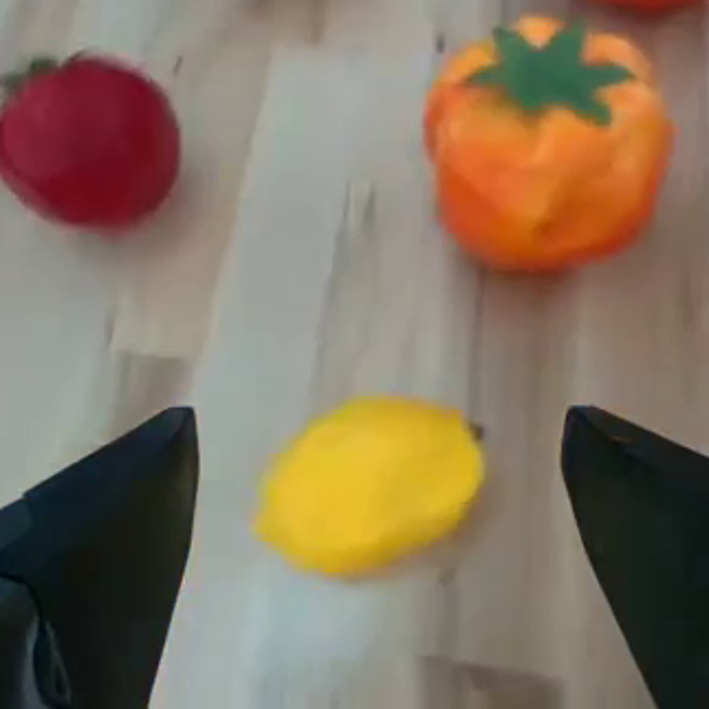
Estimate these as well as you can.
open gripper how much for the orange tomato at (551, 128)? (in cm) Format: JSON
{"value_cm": 6.8}
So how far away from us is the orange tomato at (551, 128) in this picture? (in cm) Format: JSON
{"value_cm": 20.1}
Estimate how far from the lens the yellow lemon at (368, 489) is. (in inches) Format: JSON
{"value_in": 7.5}
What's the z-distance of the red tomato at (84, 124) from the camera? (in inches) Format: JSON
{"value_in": 9.5}
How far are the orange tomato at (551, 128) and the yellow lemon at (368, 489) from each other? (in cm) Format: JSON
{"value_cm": 11.3}
